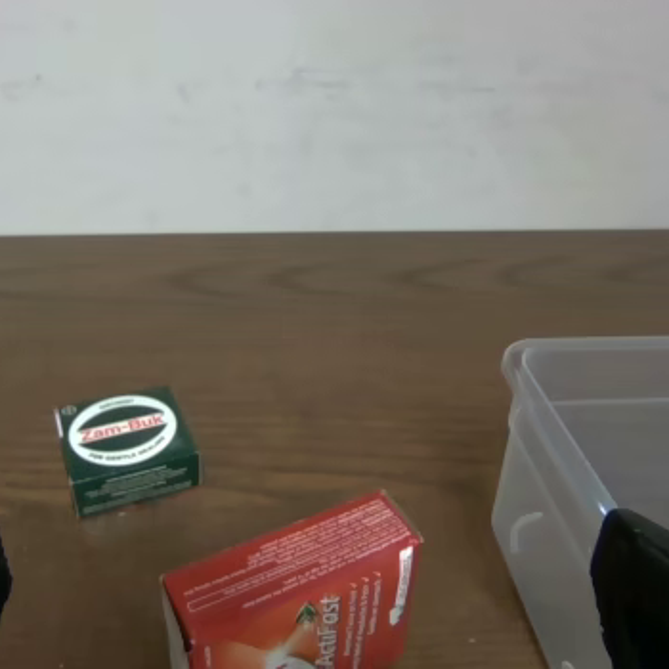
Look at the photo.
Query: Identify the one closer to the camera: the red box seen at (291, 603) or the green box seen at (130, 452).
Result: The red box.
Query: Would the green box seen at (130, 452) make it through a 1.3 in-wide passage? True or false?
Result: False.
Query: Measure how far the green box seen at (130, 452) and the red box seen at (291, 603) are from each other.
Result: 14.5 cm.
